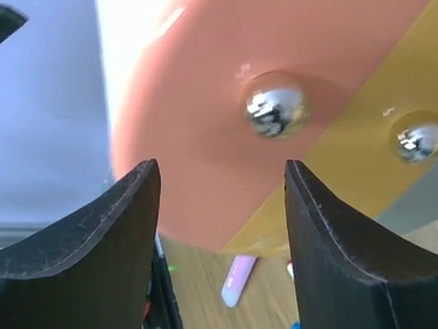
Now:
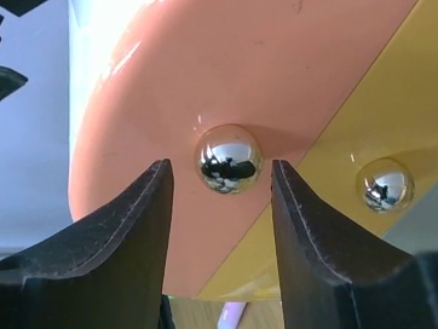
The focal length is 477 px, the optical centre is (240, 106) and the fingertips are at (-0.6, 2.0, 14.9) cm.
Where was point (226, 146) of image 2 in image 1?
[275, 92]
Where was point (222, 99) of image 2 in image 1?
[274, 45]
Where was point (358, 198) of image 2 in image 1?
[392, 152]
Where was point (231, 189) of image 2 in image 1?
[277, 134]
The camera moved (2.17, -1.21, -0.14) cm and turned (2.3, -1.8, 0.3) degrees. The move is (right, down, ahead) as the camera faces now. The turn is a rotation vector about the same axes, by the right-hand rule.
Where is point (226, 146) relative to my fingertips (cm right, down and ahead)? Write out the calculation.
Match in image 1: (275, 92)
Lens distortion: small
Without the rotation = (275, 92) rotated by (-2.3, 1.8, -0.3) degrees = (290, 111)
Shift in x = 290 - 226 = 64 px
Pixels from centre = 290 - 240 = 50 px
Depth = (focal length * move right - pixels from centre * move ahead) / shift = (477 * 2.17 - 50 * (-0.14)) / 64 = (1035.09 - (-7)) / 64 = 1042.09 / 64 = 16.3 cm
Right of the camera = (x - centre x) * depth / focal length = (226 - 240) * 16.3 / 477 = -0.5 cm
Down from the camera = (y - centre y) * depth / focal length = (146 - 106) * 16.3 / 477 = 1.4 cm
From the fingertips = (right, down, depth) - fingertips = (-0.5, 1.4, 16.3) - (-0.6, 2.0, 14.9) = (0.1, -0.6, 1.4) cm
Between the fingers? maybe
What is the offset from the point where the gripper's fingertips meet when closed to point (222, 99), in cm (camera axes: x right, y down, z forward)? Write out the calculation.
Match in image 1: (274, 45)
Lens distortion: small
Without the rotation = (274, 45) rotated by (-2.3, 1.8, -0.3) degrees = (289, 64)
Shift in x = 289 - 222 = 67 px
Pixels from centre = 289 - 240 = 49 px
Depth = (focal length * move right - pixels from centre * move ahead) / shift = (477 * 2.17 - 49 * (-0.14)) / 67 = (1035.09 - (-6.86)) / 67 = 1041.95 / 67 = 15.6 cm
Right of the camera = (x - centre x) * depth / focal length = (222 - 240) * 15.6 / 477 = -0.6 cm
Down from the camera = (y - centre y) * depth / focal length = (99 - 106) * 15.6 / 477 = -0.2 cm
From the fingertips = (right, down, depth) - fingertips = (-0.6, -0.2, 15.6) - (-0.6, 2.0, 14.9) = (0.0, -2.2, 0.7) cm
Between the fingers? no
